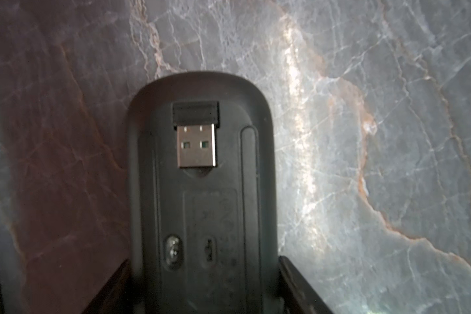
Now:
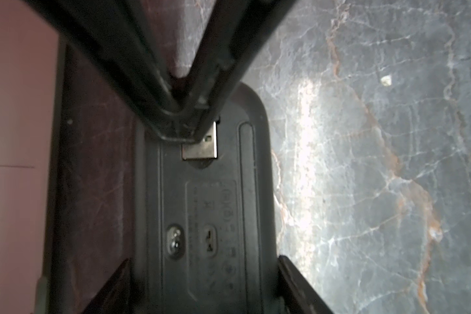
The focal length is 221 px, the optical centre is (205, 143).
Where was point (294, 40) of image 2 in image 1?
out of view
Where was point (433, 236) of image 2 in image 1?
[367, 130]
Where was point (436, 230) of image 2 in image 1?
[370, 123]
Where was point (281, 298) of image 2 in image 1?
on the gripper
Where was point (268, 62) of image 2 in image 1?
out of view
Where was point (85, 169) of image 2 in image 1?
[4, 133]
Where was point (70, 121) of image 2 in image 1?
out of view
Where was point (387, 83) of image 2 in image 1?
out of view
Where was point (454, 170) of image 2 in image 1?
[382, 58]
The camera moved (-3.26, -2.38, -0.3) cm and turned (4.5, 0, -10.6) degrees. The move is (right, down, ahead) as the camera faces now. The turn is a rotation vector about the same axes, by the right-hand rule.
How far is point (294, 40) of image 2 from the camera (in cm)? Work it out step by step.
Same point in image 1: out of view, so can't triangulate
Depth by eye ≈ 10.4 cm
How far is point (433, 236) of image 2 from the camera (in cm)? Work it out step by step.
Same point in image 1: (367, 130)
Lens distortion: small, but non-square pixels can throw off triangulation
Depth by eye ≈ 9.9 cm
